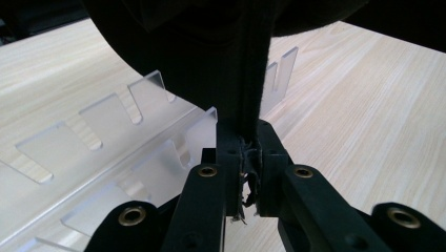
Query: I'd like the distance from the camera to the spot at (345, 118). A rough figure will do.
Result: 250 mm
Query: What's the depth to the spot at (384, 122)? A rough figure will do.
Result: 246 mm
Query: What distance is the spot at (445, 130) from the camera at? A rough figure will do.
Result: 238 mm
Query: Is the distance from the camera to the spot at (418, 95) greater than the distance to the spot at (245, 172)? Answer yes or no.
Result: yes
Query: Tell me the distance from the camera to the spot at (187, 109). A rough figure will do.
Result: 234 mm
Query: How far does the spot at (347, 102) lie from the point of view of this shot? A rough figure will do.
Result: 268 mm
